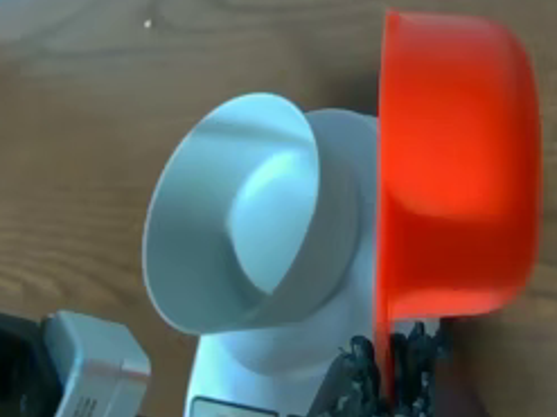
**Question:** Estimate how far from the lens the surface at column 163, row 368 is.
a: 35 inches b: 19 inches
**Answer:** b

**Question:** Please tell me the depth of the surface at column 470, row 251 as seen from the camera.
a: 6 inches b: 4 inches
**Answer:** b

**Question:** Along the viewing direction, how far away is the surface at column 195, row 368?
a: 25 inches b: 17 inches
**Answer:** b

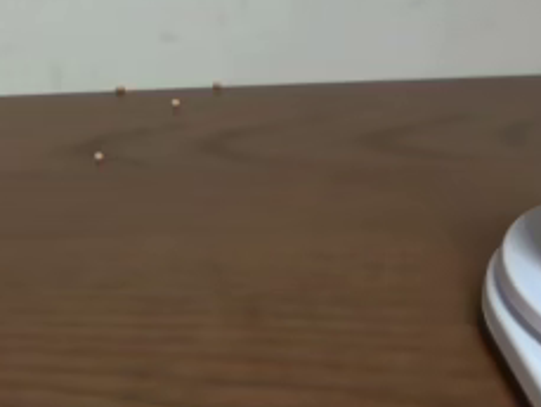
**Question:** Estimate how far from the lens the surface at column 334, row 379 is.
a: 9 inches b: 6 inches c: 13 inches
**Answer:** c

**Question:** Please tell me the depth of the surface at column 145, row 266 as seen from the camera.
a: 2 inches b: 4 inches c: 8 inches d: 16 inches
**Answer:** d

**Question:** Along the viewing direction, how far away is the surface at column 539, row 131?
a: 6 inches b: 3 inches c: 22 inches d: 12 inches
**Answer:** c

